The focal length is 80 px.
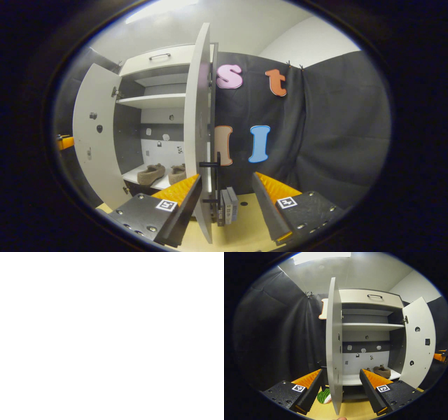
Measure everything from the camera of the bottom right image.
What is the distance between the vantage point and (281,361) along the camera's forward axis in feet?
1.330

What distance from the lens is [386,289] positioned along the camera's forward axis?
35.76 inches

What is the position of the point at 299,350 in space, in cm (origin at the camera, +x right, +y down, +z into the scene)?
(-36.2, 16.1, 65.6)

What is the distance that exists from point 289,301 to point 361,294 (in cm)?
57.7

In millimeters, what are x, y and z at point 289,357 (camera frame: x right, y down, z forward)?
(-385, 196, 498)

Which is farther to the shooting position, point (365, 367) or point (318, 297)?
point (318, 297)

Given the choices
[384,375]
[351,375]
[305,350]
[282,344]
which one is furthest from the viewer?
[305,350]

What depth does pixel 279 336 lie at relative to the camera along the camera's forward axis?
416mm

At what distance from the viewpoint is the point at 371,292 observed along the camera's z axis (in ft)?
1.331

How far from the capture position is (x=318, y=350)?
2.573 feet

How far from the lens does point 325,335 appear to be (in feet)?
2.586

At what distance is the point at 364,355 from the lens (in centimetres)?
65.1

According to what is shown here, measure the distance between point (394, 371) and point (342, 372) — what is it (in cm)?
48.3

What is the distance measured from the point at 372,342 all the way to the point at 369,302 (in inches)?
17.02

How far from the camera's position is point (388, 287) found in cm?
82.0

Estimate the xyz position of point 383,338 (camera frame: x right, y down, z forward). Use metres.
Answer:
(0.467, 0.024, 0.634)

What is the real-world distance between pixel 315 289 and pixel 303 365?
1.144m

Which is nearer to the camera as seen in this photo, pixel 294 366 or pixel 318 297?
pixel 294 366

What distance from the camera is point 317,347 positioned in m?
0.787

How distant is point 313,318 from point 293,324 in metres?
0.280

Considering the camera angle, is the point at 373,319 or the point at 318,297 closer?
the point at 373,319

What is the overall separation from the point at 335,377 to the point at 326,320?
18.0 centimetres

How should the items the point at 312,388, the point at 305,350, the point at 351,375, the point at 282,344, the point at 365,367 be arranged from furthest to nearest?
1. the point at 305,350
2. the point at 365,367
3. the point at 351,375
4. the point at 282,344
5. the point at 312,388
